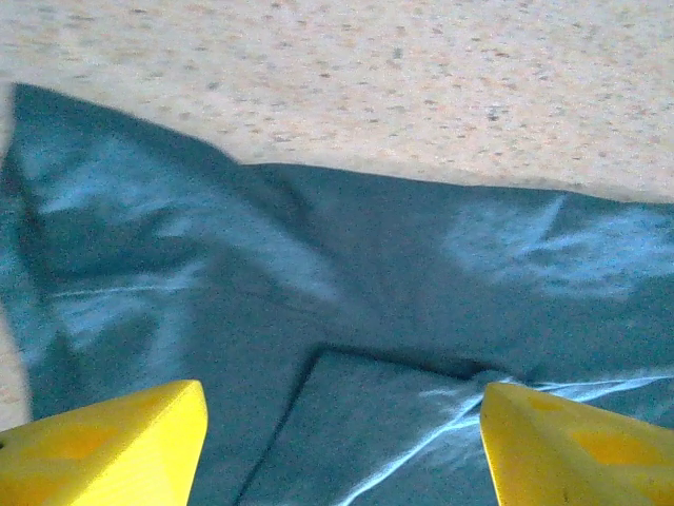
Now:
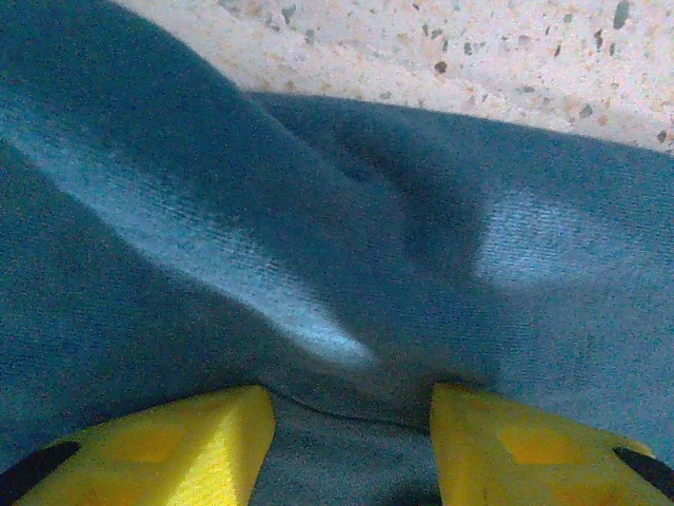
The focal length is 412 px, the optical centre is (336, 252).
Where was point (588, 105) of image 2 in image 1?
[390, 89]
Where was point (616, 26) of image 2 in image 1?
[396, 58]
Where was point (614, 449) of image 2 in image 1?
on the gripper
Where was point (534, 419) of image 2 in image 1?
on the gripper
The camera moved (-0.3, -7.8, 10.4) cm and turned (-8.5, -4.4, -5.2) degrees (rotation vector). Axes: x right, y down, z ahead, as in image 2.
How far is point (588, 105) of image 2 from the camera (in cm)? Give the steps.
Match in image 1: (390, 89)
Lens distortion: small
Without the rotation = (390, 89) rotated by (8.5, 4.4, 5.2) degrees = (447, 18)
Shift in x = 447 - 588 = -141 px
Pixels from centre = 447 - 336 = 111 px
Depth = (focal length × move right - pixels from centre × move ahead) / shift = (412 × (-0.3) - 111 × 10.4) / (-141) = (-123.6 - 1154.4) / (-141) = -1278 / (-141) = 9.1 cm
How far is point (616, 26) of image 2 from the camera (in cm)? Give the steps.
Match in image 1: (396, 58)
Lens distortion: small
Without the rotation = (396, 58) rotated by (8.5, 4.4, 5.2) degrees = (458, -18)
Shift in x = 458 - 616 = -158 px
Pixels from centre = 458 - 336 = 122 px
Depth = (focal length × move right - pixels from centre × move ahead) / shift = (412 × (-0.3) - 122 × 10.4) / (-158) = (-123.6 - 1268.8) / (-158) = -1392.4 / (-158) = 8.8 cm
